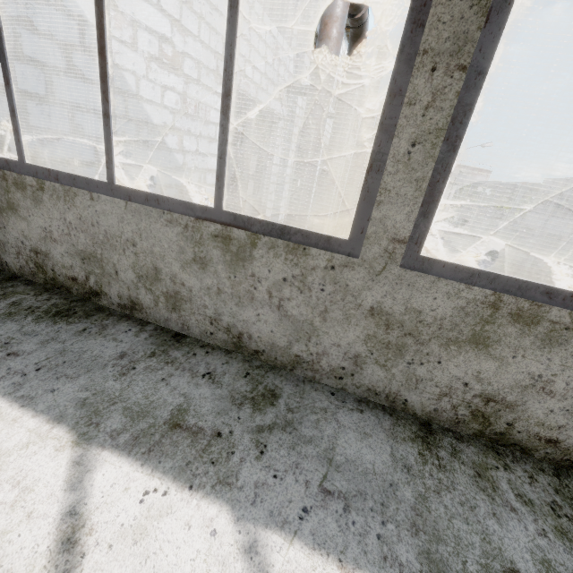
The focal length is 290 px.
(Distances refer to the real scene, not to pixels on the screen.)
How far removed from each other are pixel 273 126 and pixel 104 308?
7.56 metres

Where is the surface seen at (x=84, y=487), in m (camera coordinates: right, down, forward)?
(-0.71, 0.71, 1.01)

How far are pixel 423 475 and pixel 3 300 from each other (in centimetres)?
270

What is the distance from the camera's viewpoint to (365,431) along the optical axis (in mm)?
1446

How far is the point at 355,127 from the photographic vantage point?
2302 centimetres

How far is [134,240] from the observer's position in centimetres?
179

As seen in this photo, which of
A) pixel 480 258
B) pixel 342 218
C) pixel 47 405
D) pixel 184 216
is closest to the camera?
pixel 47 405

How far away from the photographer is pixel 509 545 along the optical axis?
108 centimetres

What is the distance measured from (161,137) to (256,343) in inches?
141

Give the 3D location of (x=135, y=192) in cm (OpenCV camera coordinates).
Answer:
(-88, -55, 166)

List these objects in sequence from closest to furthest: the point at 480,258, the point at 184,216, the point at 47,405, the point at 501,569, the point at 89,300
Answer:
the point at 501,569 < the point at 47,405 < the point at 184,216 < the point at 89,300 < the point at 480,258

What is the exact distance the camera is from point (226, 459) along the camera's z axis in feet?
3.91

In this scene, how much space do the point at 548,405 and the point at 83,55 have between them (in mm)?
4465

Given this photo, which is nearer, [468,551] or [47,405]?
[468,551]

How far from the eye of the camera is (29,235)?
2057mm

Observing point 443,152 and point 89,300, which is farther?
point 89,300

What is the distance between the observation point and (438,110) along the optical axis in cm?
112

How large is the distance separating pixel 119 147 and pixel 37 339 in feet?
8.75

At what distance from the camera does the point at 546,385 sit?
134 cm

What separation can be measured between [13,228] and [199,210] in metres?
1.58

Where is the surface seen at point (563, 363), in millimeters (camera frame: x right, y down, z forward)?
(1248, 349, 1290)

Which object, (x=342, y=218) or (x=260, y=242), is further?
(x=342, y=218)

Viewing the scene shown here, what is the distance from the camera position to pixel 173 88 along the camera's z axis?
391 centimetres
